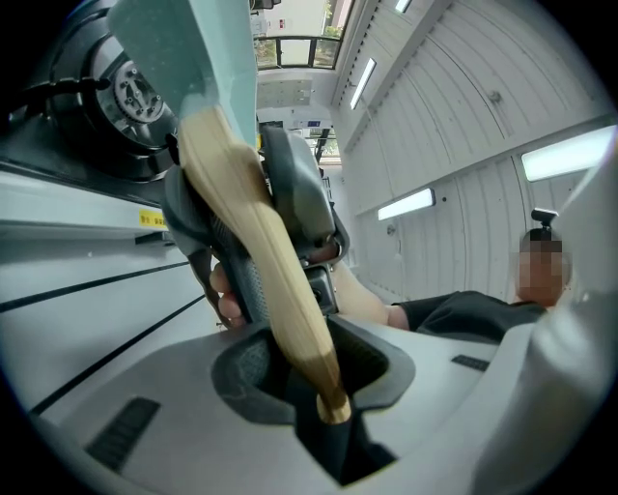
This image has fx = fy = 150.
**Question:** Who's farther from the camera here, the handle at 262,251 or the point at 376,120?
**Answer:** The point at 376,120, by depth.

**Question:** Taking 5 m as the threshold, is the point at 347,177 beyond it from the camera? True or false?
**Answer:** false

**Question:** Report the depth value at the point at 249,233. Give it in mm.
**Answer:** Around 52 mm.

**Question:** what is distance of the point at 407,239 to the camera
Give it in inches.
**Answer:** It's 80.3 in away.

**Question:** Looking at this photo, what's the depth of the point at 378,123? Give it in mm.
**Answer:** 2069 mm from the camera.

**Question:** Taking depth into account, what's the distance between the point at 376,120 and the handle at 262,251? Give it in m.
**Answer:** About 3.372 m.

